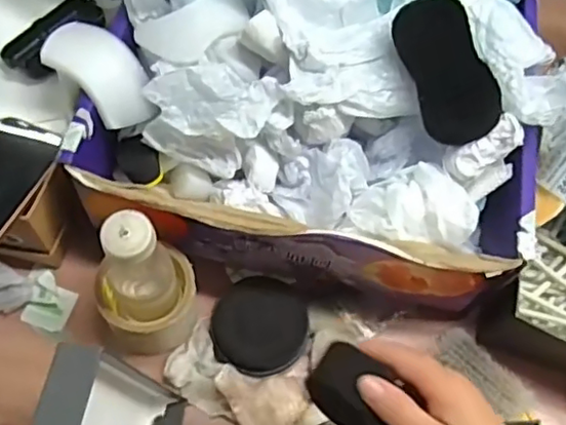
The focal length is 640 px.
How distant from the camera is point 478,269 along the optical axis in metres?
0.530

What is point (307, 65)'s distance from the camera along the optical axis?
56.1 cm

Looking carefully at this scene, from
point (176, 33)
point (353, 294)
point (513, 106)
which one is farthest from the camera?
point (353, 294)

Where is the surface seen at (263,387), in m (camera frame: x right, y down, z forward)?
(-0.019, 0.160, 0.589)

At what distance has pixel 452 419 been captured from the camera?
1.285ft

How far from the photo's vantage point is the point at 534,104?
1.728ft

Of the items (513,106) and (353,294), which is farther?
(353,294)

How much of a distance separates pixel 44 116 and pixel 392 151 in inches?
13.17

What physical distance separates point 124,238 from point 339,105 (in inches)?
8.93

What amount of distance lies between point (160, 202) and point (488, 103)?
0.925 ft

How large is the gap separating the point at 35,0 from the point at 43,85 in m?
0.094

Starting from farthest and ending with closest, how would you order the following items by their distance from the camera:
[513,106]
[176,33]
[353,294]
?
[353,294], [176,33], [513,106]

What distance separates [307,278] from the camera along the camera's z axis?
25.99 inches

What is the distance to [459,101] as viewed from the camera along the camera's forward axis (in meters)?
0.533

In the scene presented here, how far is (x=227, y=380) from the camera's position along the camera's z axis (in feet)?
1.903

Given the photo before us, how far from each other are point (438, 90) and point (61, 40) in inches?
12.92

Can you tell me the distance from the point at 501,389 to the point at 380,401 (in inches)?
9.29

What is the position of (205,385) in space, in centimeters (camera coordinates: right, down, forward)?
(-7.3, 16.1, 59.6)

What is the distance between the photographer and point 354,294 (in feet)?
2.146

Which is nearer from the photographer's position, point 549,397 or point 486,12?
point 486,12

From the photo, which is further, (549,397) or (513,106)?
(549,397)

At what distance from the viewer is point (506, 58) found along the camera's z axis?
55.1 cm

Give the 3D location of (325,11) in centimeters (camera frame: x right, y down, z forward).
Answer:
(3.9, -18.5, 59.1)
